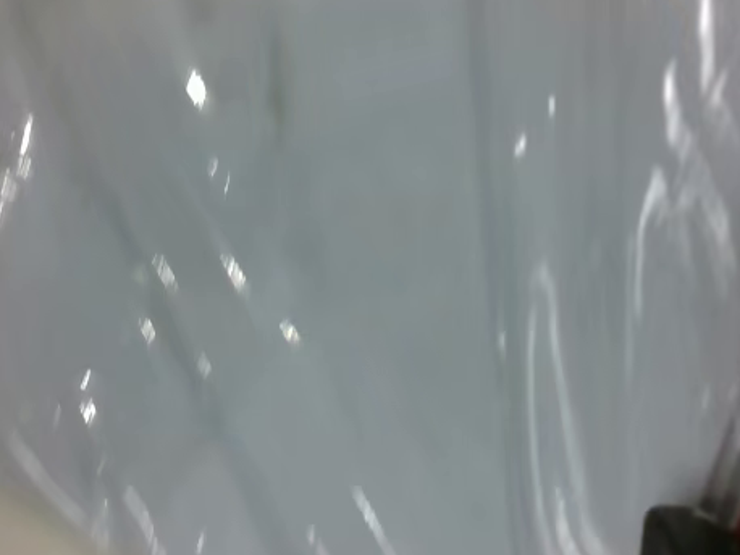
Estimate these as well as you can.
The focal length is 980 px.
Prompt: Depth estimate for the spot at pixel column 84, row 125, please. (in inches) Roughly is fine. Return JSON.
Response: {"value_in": 9}

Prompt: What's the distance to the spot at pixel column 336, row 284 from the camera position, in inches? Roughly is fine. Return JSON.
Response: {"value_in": 8}

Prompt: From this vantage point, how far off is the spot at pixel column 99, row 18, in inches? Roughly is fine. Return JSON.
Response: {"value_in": 9}

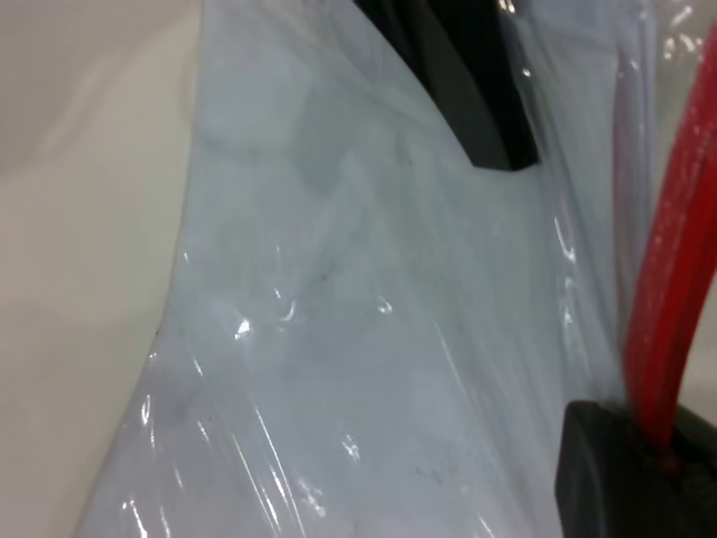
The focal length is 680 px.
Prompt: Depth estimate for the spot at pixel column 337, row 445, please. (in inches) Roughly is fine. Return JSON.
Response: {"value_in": 10}

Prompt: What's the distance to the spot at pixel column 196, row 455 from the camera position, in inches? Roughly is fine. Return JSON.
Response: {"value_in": 11}

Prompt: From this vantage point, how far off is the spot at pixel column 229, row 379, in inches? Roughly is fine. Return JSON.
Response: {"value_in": 11}

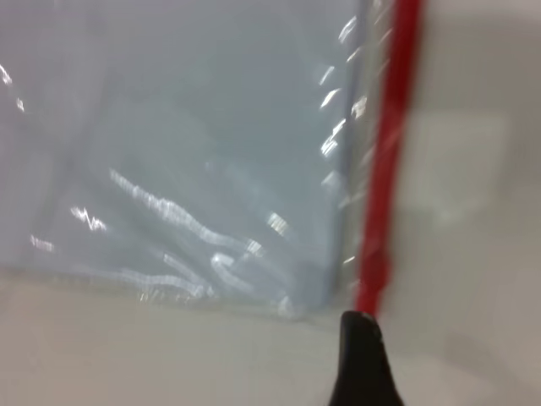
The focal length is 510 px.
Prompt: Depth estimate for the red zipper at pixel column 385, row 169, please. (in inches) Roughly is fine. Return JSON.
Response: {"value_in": 7}

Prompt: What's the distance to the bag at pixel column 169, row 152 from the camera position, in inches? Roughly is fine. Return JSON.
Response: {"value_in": 8}

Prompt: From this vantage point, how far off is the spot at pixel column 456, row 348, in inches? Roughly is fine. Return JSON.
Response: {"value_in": 8}

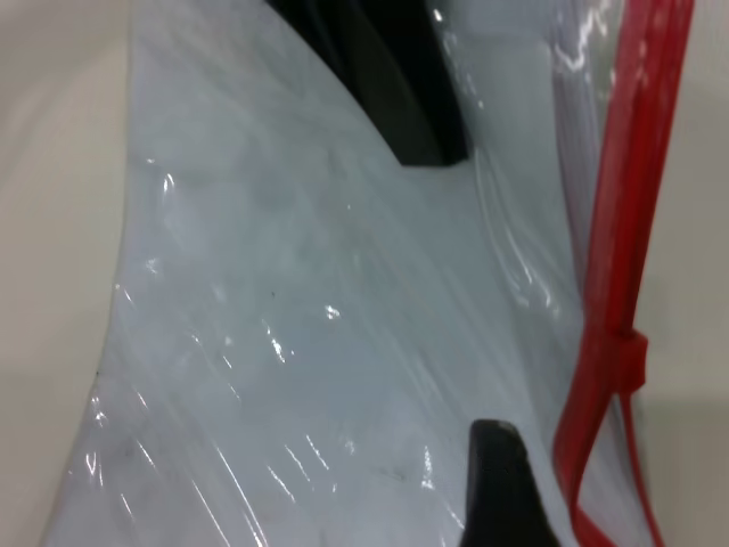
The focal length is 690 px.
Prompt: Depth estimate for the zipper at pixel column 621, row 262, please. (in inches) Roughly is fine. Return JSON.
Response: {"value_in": 10}

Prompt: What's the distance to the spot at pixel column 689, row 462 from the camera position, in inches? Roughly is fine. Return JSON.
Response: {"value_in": 9}

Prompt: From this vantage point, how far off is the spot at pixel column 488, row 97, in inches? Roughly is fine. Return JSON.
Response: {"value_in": 11}

